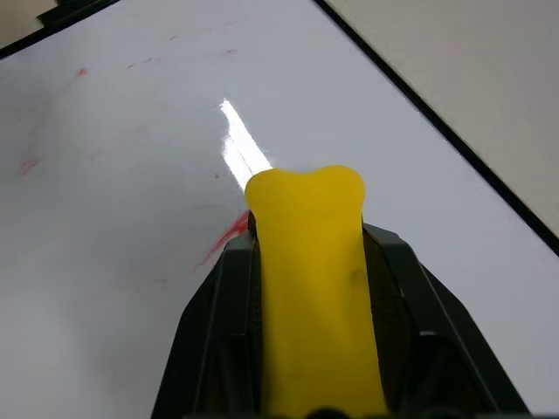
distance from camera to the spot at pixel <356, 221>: 0.093 m
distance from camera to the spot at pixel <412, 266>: 0.072 m
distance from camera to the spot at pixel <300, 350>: 0.075 m
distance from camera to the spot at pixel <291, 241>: 0.089 m
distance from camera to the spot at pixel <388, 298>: 0.070 m
